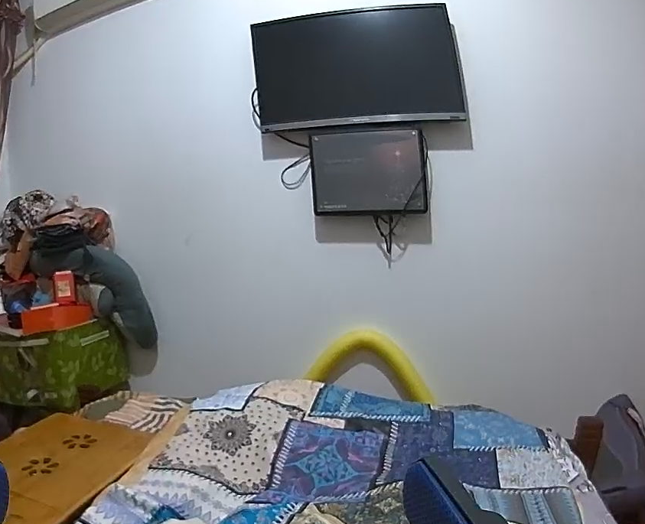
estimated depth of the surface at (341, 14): 1576 millimeters
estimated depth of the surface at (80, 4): 1751 millimeters
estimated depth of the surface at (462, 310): 1644 millimeters
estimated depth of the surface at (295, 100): 1632 millimeters
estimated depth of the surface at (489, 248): 1611 millimeters
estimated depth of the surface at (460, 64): 1542 millimeters
